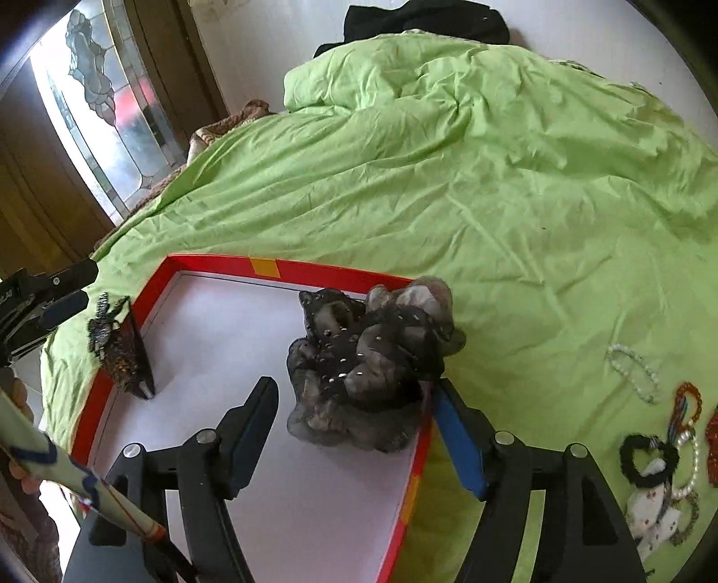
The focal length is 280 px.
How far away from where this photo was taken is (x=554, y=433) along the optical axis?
12.6 centimetres

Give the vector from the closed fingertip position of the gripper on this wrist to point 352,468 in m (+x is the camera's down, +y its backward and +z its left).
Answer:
(0.053, -0.007, 0.002)

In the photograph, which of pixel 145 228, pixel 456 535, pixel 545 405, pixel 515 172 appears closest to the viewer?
pixel 456 535

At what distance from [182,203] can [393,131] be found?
0.323 metres

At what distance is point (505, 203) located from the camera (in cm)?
24.6

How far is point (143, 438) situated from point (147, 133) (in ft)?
3.186

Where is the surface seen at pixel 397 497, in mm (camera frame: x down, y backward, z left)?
(102, -124, -24)

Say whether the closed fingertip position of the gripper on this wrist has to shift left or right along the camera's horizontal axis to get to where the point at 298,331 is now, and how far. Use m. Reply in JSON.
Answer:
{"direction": "left", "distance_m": 0.040}

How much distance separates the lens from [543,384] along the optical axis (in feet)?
0.484

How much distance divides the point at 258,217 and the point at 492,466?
30.4 centimetres

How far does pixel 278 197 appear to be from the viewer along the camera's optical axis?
0.305 metres

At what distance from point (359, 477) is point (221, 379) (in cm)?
11.5

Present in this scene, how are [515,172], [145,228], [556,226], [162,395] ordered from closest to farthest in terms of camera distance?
[162,395] → [556,226] → [515,172] → [145,228]

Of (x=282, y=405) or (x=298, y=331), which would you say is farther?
(x=298, y=331)

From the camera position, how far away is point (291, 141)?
13.71 inches

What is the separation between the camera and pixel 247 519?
0.397 ft

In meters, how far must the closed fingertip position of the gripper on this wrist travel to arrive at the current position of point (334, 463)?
0.053

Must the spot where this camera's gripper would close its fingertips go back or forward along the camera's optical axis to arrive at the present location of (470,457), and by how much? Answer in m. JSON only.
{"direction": "back", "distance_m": 0.060}

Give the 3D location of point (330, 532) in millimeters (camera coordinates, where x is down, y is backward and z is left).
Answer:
(124, -115, 13)

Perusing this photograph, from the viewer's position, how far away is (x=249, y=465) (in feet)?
0.236

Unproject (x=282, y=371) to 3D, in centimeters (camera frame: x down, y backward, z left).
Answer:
(4.2, -17.5, 4.8)

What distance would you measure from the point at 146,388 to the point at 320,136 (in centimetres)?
36.6

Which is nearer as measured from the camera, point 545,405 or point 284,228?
point 545,405

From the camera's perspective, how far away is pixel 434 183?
286 mm

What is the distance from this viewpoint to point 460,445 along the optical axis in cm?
7.8

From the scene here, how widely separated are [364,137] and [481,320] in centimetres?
27.6

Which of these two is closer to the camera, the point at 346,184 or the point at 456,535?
the point at 456,535
